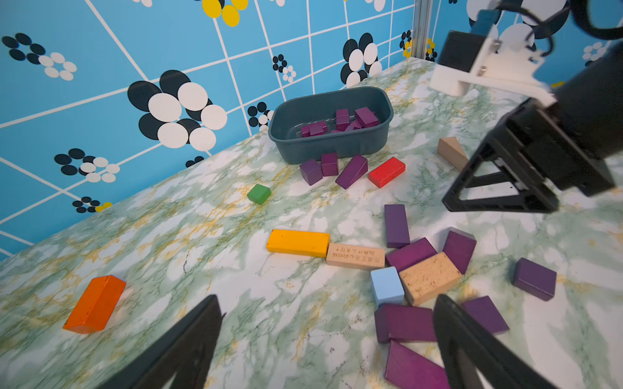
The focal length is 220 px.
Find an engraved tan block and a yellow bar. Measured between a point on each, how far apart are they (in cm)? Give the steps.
Engraved tan block: at (433, 276), depth: about 24.3 cm
Yellow bar: at (286, 242), depth: about 31.7 cm
Offset across the image: about 17.6 cm
Depth offset = 31.7 - 24.3 = 7.4 cm
Total distance = sqrt(offset across the image^2 + depth offset^2) = sqrt(17.6^2 + 7.4^2) = 19.1 cm
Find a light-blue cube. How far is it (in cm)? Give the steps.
Location: (386, 280)
Edge pixels: (373, 289), (401, 284)
Size in the image = sqrt((401 - 373)^2 + (289 - 284)^2) = 28 px
Real size: about 3.2 cm
Distance = focal length * real size / size in the image = 220 * 3.2 / 28 = 25.1 cm
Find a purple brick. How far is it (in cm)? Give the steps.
Location: (533, 277)
Edge pixels: (529, 293), (541, 265)
Size in the image = sqrt((541 - 529)^2 + (293 - 265)^2) = 30 px
Real size: about 3.2 cm
Distance = focal length * real size / size in the image = 220 * 3.2 / 30 = 23.5 cm
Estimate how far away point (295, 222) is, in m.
0.357
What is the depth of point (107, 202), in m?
0.467
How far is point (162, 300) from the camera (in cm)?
30.3
